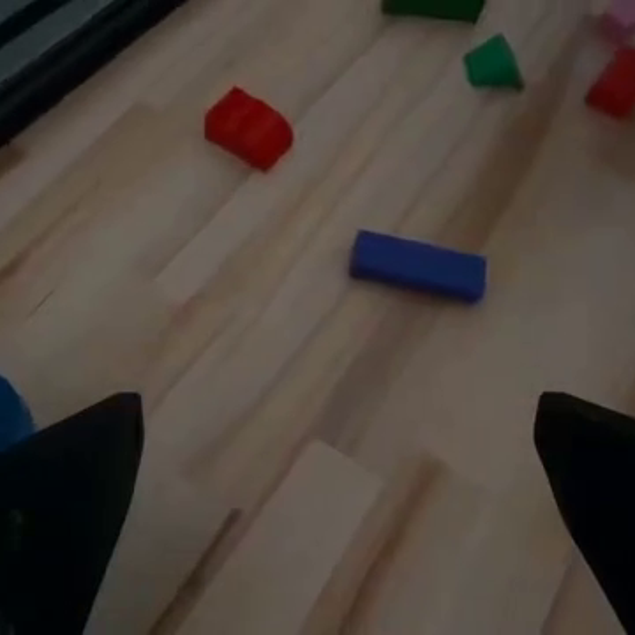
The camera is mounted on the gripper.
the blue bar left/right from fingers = Right by 6 centimeters.
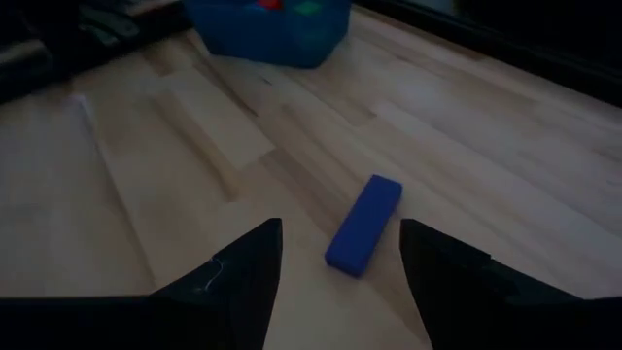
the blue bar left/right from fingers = Right by 2 centimeters.
